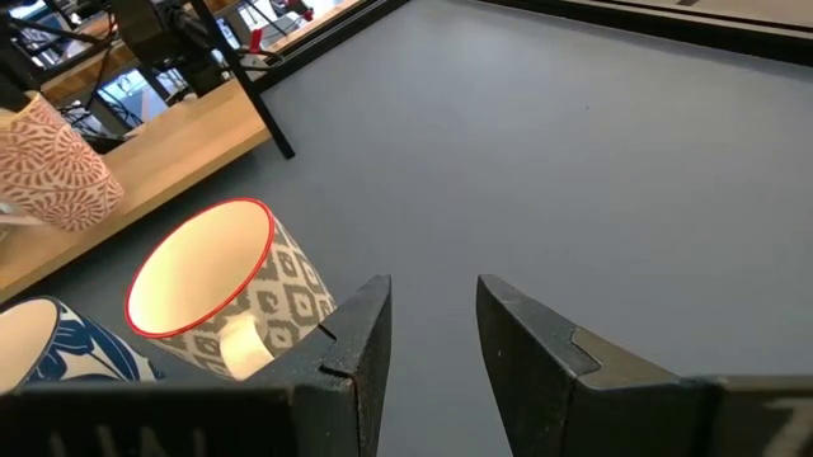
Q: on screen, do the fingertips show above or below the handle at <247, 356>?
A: The fingertips appear above the handle at <247, 356> in the 2D image.
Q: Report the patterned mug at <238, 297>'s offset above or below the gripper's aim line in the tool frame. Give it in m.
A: The up/down offset of the patterned mug at <238, 297> from the tool axis, in the end effector's frame, is 0.033 m down.
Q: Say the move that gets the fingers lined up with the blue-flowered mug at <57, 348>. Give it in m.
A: The move is 0.196 m left and 0.079 m down.
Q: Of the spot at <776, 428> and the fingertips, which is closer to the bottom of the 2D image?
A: The spot at <776, 428> is closer to the bottom edge than the fingertips.
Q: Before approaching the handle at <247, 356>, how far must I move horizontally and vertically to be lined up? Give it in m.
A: 0.079 m left and 0.056 m down to line up with the handle at <247, 356>.
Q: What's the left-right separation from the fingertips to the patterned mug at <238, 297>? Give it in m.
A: About 0.083 m left, I think.
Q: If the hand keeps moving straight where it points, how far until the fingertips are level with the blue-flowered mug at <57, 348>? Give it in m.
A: Close to 0.085 m.
